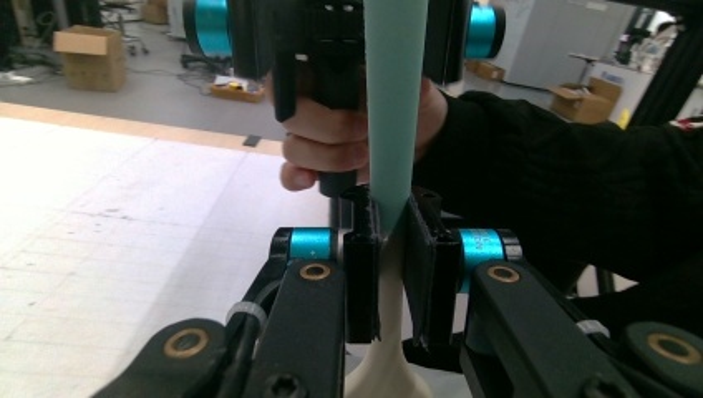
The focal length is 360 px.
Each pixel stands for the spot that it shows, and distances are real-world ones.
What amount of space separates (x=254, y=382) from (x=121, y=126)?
0.614m

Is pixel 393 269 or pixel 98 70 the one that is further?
pixel 98 70

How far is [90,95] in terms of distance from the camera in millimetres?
2354

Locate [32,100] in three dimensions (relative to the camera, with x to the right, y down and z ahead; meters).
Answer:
(-1.900, -0.587, 2.123)

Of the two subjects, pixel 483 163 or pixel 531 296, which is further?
pixel 483 163

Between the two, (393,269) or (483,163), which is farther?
(483,163)

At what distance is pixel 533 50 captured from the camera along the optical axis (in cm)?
387.2

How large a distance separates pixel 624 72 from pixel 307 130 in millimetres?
3903

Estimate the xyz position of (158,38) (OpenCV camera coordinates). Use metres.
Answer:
(-2.328, -1.926, 4.297)

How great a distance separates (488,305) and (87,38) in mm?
3029

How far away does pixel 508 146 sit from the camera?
303mm

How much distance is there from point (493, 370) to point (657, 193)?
1.024ft

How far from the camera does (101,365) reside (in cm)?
21.5

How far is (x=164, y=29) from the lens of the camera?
4.799 metres

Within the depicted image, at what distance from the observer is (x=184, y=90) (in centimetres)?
276.8

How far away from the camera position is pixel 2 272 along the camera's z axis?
26.2cm

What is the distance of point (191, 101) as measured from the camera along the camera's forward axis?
8.422 ft
